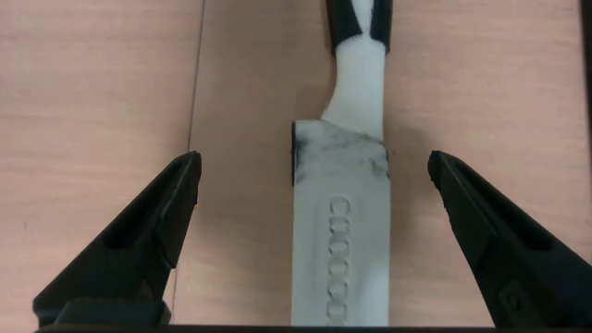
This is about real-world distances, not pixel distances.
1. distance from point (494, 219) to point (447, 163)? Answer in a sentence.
A straight line from point (494, 219) to point (447, 163) would be 0.032 m long.
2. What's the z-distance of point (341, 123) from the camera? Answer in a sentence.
The distance between the lens and point (341, 123) is 0.146 m.
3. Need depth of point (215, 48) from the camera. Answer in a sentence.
From the viewpoint of this photo, point (215, 48) is 0.176 m away.
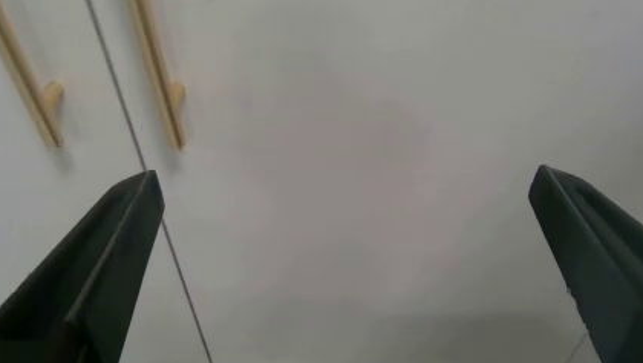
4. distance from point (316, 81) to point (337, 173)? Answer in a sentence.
A straight line from point (316, 81) to point (337, 173) would be 0.079 m long.
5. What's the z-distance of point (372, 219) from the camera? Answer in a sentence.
The distance between the lens and point (372, 219) is 0.402 m.
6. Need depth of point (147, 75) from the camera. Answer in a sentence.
From the viewpoint of this photo, point (147, 75) is 0.317 m away.
